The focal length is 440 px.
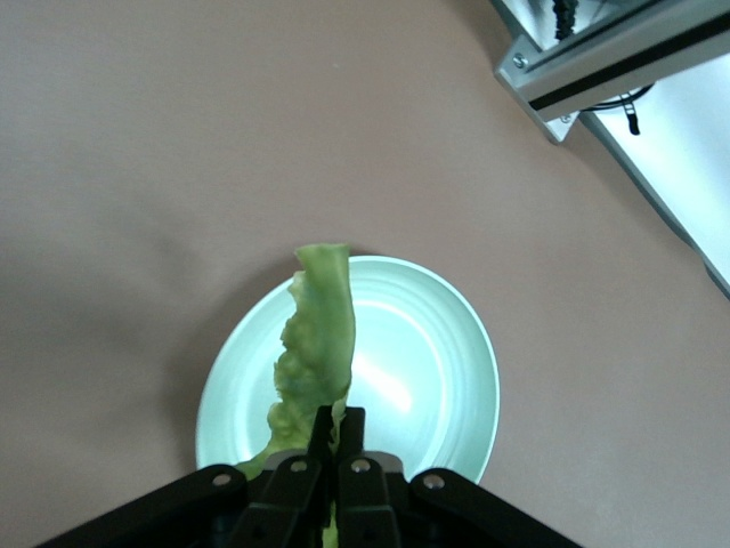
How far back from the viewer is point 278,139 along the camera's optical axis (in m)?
0.27

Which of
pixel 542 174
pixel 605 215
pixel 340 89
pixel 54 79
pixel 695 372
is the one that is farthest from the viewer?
pixel 695 372

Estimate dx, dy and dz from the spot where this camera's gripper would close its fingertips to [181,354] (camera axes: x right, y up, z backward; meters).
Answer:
(-0.095, 0.020, -0.085)

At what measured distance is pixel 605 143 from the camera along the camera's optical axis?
39.2cm

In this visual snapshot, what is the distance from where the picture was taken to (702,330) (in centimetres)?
45.5

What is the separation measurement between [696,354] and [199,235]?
489mm

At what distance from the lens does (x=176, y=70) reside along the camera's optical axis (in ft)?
0.81

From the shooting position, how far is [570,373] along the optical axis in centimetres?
37.8

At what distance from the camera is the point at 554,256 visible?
0.37 metres

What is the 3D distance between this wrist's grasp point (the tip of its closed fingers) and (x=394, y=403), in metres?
0.14

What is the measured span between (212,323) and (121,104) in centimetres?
12.8

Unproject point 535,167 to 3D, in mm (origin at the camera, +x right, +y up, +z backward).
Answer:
(136, 91, -358)

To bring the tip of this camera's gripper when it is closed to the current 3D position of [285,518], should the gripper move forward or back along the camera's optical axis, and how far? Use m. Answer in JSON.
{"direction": "back", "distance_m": 0.075}

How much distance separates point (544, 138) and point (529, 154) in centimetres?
2.2

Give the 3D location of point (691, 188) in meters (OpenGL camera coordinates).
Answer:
(0.326, 0.091, -0.441)

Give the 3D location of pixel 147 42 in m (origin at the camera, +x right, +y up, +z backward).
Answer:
(-0.121, 0.129, -0.240)

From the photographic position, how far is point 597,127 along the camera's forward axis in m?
0.39

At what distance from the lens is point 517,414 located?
0.35 m

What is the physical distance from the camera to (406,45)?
0.31 m

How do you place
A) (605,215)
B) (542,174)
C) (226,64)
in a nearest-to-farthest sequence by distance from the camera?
(226,64), (542,174), (605,215)

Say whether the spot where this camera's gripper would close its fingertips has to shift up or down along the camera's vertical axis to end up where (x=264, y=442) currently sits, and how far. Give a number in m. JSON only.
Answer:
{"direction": "down", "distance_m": 0.034}

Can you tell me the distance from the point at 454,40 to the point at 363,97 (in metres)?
0.09

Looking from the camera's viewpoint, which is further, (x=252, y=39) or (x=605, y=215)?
(x=605, y=215)

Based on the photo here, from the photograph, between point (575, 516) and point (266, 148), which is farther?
point (575, 516)

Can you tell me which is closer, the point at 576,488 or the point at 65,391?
the point at 65,391

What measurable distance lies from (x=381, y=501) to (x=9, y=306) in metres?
0.22

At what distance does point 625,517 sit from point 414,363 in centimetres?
28.6
